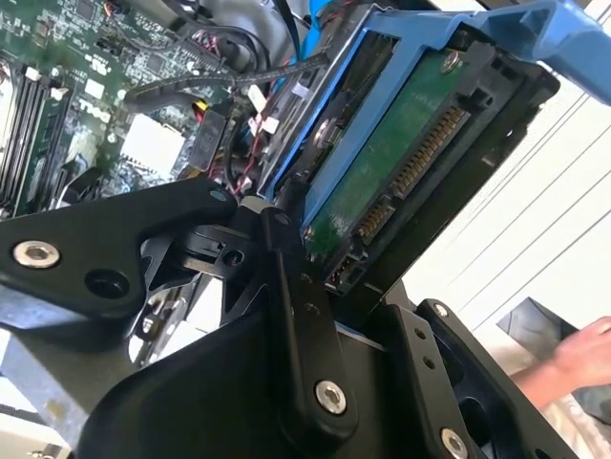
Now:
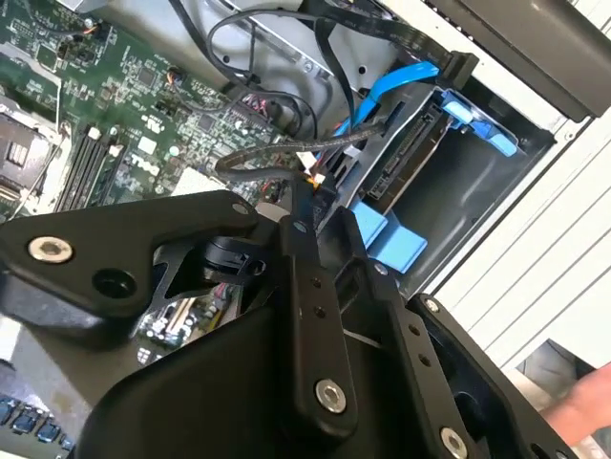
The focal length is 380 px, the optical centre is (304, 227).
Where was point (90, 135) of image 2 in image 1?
[27, 75]
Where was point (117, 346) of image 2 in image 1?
on the gripper
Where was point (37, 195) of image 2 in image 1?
out of view
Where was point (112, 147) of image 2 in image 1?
[53, 90]
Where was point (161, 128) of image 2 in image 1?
[108, 69]
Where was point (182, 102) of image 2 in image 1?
[127, 40]
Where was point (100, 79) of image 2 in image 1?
[35, 12]
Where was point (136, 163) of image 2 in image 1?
[85, 109]
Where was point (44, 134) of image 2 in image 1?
out of view
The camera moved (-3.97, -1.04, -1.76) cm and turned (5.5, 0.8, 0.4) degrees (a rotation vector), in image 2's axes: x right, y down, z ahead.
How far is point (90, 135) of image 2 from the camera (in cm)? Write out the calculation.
Same point in image 1: (27, 75)
Lens distortion: small
Corrected for the turn = (27, 75) rotated by (-5.5, -0.8, -0.4) degrees = (27, 116)
Shift in x = 27 - 90 = -63 px
Pixels from centre = 27 - 304 = -277 px
Depth = (focal length * move right - pixels from centre * move ahead) / shift = (380 * (-3.97) - (-277) * (-1.76)) / (-63) = (-1508.6 - 487.52) / (-63) = -1996.12 / (-63) = 31.7 cm
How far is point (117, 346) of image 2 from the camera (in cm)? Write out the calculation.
Same point in image 1: it moves with the camera, so can't triangulate
Estimated depth ~ 6.8 cm
